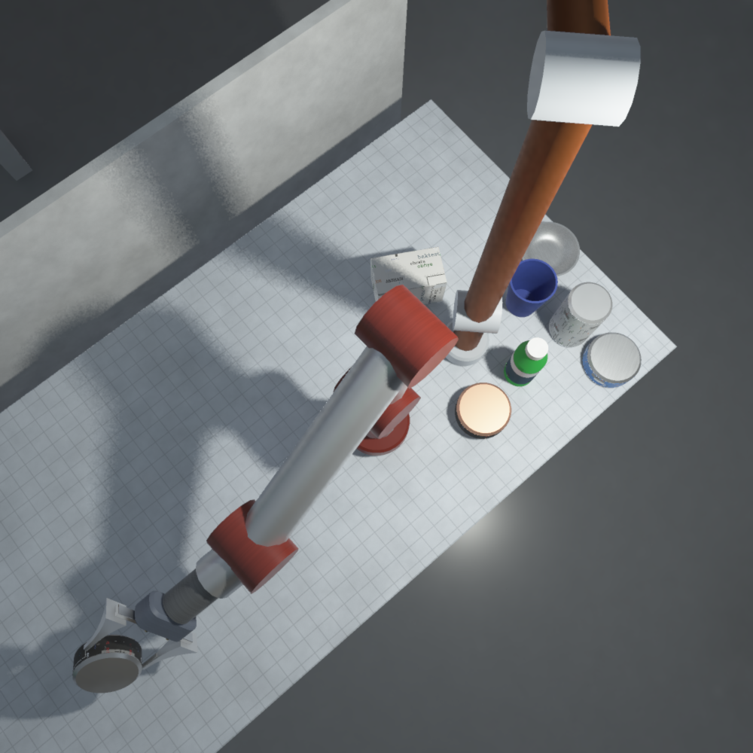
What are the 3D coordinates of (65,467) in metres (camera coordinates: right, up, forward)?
(-0.485, -0.142, 1.053)

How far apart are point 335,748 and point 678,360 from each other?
49.87 inches

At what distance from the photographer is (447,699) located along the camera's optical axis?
155.0cm

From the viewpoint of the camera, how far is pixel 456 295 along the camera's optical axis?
37.58 inches

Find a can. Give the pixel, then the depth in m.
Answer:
(483,410), 1.042 m

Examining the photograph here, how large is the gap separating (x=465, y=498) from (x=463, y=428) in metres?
0.109

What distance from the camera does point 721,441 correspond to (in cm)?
170.7

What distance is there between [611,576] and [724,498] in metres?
0.347

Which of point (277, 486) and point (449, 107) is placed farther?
point (449, 107)

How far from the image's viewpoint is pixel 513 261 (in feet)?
2.396

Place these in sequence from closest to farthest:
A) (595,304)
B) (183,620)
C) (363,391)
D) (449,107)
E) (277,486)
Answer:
(363,391), (277,486), (183,620), (595,304), (449,107)

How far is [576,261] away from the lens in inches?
44.02

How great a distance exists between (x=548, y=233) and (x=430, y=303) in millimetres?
237

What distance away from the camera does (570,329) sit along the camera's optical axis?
3.393 feet

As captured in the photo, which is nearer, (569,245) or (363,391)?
(363,391)

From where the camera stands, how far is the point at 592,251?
184.3 centimetres

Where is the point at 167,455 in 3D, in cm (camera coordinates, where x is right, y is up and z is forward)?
(-32.7, -12.4, 105.8)

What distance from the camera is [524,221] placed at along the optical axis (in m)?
0.635
